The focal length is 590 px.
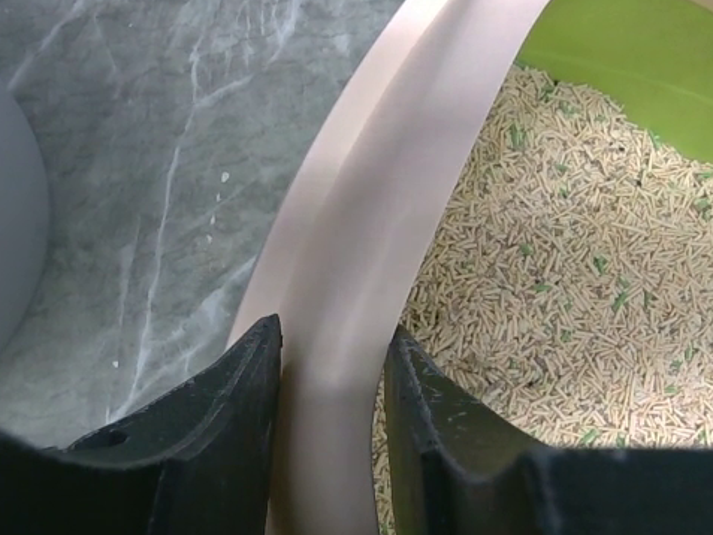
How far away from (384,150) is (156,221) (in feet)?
0.506

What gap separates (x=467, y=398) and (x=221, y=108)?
0.708 ft

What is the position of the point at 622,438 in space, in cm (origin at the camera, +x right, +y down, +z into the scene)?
(12.4, 8.0, 27.0)

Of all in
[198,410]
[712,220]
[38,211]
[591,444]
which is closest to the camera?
[198,410]

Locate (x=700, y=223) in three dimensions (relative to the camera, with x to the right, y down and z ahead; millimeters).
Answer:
(170, -22, 285)

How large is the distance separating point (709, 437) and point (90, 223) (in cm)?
30.3

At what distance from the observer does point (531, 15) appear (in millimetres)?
137

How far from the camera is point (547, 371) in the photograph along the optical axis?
10.45 inches

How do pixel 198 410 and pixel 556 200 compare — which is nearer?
pixel 198 410

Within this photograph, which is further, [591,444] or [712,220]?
[712,220]

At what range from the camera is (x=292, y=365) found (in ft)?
0.447

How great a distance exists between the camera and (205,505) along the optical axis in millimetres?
77

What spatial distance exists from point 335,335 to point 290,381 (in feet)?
0.051

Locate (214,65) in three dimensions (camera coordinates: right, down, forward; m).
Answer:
(-0.066, -0.095, 0.273)

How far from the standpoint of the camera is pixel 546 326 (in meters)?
0.265

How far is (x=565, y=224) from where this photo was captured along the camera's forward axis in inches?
10.61

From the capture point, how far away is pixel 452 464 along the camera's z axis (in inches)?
2.47

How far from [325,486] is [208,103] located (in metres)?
0.199

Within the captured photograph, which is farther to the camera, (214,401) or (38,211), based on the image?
(38,211)

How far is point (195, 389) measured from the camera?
98 mm

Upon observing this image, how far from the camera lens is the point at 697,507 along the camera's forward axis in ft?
0.104

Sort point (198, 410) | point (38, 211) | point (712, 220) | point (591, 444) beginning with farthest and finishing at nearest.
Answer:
point (712, 220) > point (591, 444) > point (38, 211) > point (198, 410)

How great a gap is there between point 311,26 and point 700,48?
180 mm
